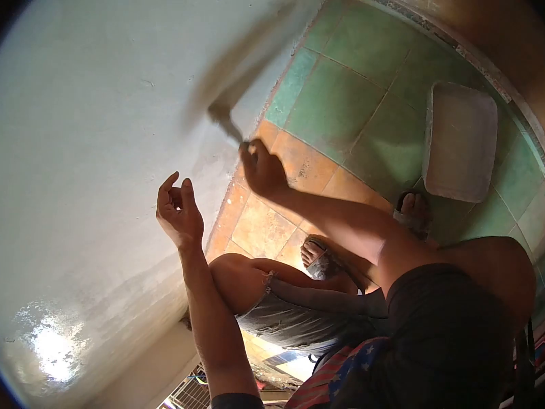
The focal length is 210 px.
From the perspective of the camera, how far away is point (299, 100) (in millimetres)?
530

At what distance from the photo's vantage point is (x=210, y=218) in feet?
2.628

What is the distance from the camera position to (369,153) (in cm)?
49.9

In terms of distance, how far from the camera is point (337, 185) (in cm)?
58.1

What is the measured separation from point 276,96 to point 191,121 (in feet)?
0.945

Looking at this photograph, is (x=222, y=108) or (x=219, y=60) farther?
(x=222, y=108)

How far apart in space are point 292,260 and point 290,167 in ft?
1.131

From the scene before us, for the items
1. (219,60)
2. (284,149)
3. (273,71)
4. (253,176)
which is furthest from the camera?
(284,149)

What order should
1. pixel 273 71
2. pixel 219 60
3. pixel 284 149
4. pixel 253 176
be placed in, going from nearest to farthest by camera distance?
pixel 219 60 < pixel 253 176 < pixel 273 71 < pixel 284 149

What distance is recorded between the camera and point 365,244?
0.313 m

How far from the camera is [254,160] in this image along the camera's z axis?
410 millimetres

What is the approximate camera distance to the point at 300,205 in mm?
389

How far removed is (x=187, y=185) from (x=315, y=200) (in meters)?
0.231

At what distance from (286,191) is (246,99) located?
255mm

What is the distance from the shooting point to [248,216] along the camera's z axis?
2.541 ft

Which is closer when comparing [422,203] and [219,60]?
[219,60]

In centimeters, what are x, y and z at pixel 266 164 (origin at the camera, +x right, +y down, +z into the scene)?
(-1.1, -7.8, 40.9)

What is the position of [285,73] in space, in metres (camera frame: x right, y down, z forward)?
(0.033, -0.369, 0.507)

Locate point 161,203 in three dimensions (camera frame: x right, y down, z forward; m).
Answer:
(-0.199, -0.002, 0.338)

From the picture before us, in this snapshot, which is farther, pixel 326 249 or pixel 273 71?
pixel 326 249

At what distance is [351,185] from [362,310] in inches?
13.16

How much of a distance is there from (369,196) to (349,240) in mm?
265

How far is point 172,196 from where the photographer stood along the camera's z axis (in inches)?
14.60
